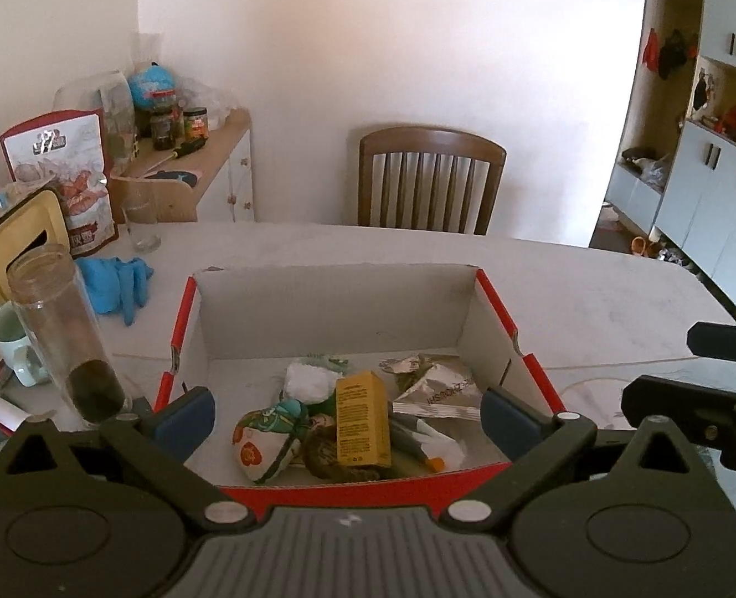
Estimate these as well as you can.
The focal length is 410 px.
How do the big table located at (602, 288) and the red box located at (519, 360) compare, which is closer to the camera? The red box.
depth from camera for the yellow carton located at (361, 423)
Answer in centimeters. 26.2 cm.
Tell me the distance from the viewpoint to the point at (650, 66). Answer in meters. 1.751 m.
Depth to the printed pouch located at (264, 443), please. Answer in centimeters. 25.8 cm.
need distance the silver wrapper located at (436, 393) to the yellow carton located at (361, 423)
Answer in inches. 2.5 in.
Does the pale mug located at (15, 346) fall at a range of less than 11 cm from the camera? No.
